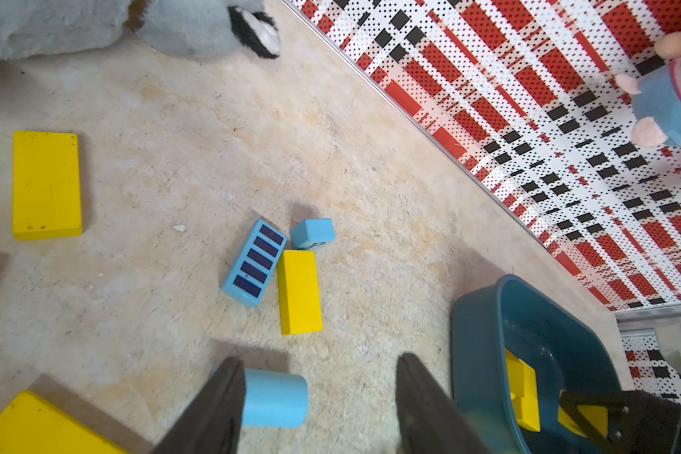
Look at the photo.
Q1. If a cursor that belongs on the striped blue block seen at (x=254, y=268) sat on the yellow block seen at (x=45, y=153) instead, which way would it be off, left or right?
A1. left

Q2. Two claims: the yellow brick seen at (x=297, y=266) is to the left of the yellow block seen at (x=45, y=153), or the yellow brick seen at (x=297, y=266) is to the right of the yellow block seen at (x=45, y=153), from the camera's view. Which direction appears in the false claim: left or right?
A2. left

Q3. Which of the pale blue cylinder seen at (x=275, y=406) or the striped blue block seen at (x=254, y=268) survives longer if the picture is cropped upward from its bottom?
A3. the striped blue block

